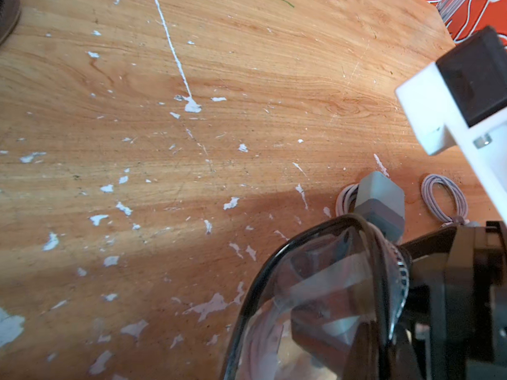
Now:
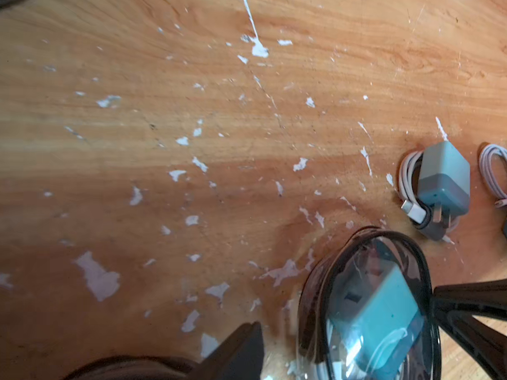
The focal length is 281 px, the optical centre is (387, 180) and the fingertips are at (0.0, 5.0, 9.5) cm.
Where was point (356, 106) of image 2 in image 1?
[291, 148]
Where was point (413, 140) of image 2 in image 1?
[351, 175]
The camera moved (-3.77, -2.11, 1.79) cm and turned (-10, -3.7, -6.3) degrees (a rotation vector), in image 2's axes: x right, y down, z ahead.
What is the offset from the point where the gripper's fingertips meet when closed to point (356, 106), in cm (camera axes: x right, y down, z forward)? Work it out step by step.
Match in image 1: (291, 148)
Lens distortion: small
Corrected for the turn = (291, 148) rotated by (10, 3.7, 6.3) degrees = (314, 88)
Shift in x = 314 - 356 = -42 px
Pixels from centre = 314 - 387 = -73 px
Depth = (focal length * move right - pixels from centre * move ahead) / shift = (281 * (-3.77) - (-73) * 1.79) / (-42) = (-1059.37 - (-130.67)) / (-42) = -928.7 / (-42) = 22.1 cm
Right of the camera ≈ -2.5 cm
Down from the camera ≈ -5.5 cm
Offset = (right, down, depth) - fingertips = (-2.5, -5.5, 22.1) - (0.0, 5.0, 9.5) = (-2.5, -10.5, 12.6) cm
If I closed now, would that point be between the fingertips? no
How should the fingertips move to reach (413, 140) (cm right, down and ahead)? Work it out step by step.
Match in image 1: (351, 175)
Lens distortion: small
Corrected for the turn = (351, 175) rotated by (10, 3.7, 6.3) degrees = (372, 123)
Shift in x = 372 - 413 = -41 px
Pixels from centre = 372 - 387 = -15 px
Depth = (focal length * move right - pixels from centre * move ahead) / shift = (281 * (-3.77) - (-15) * 1.79) / (-41) = (-1059.37 - (-26.85)) / (-41) = -1032.52 / (-41) = 25.2 cm
Right of the camera ≈ 2.3 cm
Down from the camera ≈ -3.3 cm
Offset = (right, down, depth) - fingertips = (2.3, -3.3, 25.2) - (0.0, 5.0, 9.5) = (2.3, -8.3, 15.7) cm
If I closed now, would that point be between the fingertips? no
